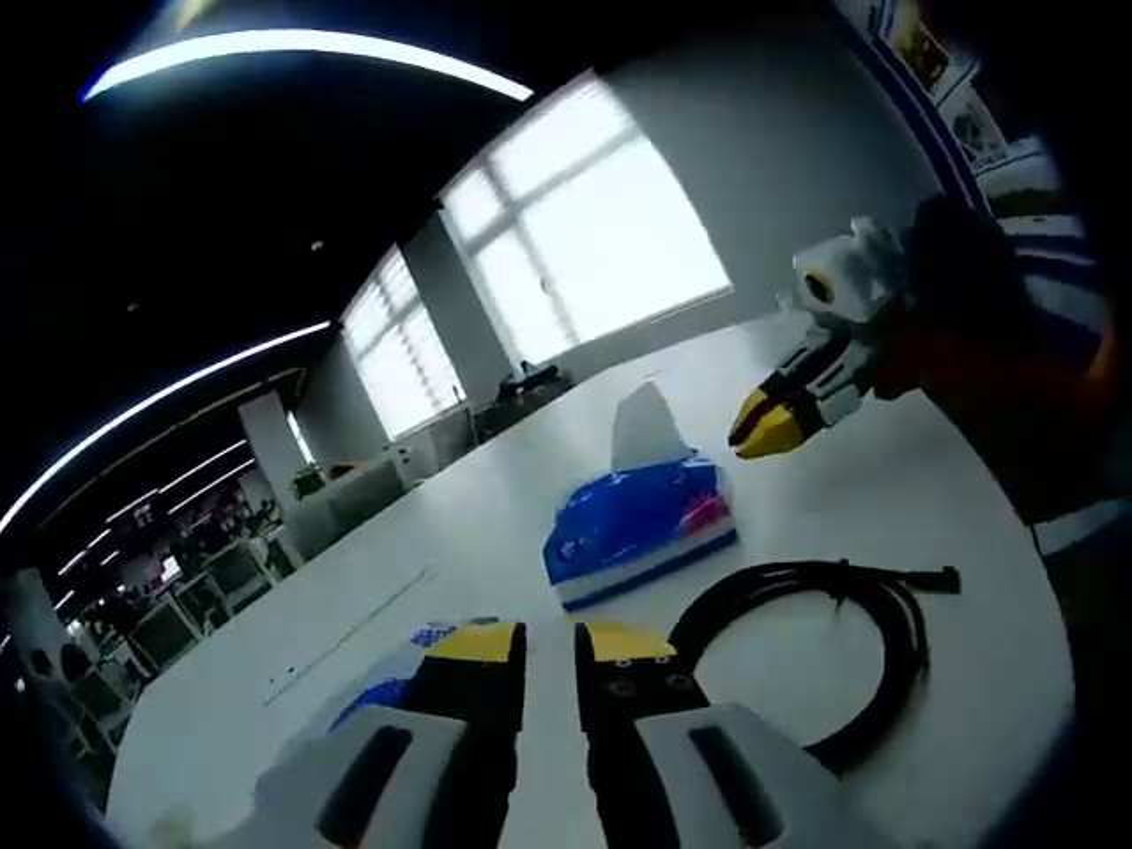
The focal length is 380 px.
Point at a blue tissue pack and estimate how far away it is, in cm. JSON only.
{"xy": [634, 526], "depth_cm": 25.3}
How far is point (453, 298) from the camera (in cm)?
305.7
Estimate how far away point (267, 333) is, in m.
3.411
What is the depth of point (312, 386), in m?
4.965
